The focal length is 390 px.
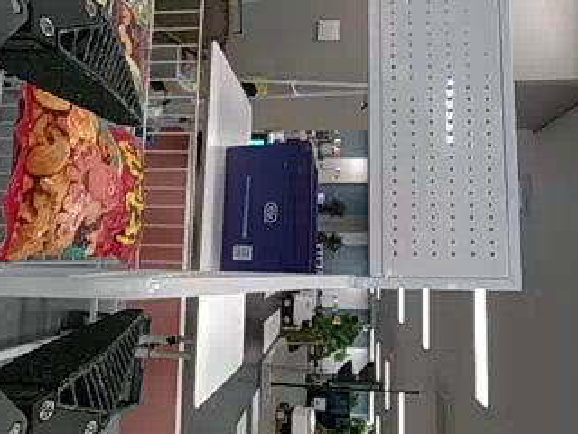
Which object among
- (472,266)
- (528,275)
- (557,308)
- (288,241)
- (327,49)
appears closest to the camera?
(472,266)

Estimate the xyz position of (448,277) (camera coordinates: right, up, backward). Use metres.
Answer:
(0.207, -0.078, -0.503)

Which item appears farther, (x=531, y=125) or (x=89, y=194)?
(x=531, y=125)

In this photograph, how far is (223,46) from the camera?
5.588ft

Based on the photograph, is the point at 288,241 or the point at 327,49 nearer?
the point at 288,241

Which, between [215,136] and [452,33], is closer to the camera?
[452,33]

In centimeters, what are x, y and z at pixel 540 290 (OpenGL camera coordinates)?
(176.8, -51.4, -270.7)

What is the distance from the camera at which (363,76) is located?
223.8cm

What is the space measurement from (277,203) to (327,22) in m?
1.44

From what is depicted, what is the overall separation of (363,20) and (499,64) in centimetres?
197.5

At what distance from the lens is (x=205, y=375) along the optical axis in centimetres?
126.7

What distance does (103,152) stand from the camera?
1.310 ft

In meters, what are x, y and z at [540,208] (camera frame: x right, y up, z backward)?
(1.776, 0.058, -2.718)

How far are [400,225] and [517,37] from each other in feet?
7.18

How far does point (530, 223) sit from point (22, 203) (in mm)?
3234

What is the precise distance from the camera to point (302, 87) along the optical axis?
2297mm

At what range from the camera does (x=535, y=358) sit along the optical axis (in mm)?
2753

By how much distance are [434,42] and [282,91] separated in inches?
74.35

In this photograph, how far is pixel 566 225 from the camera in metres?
2.42

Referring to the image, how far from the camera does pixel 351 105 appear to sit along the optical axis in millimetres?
2432

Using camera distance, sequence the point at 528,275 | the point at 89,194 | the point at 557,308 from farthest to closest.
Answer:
the point at 528,275, the point at 557,308, the point at 89,194

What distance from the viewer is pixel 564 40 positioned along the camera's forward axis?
208.0 cm

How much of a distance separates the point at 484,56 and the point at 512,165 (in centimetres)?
15.3
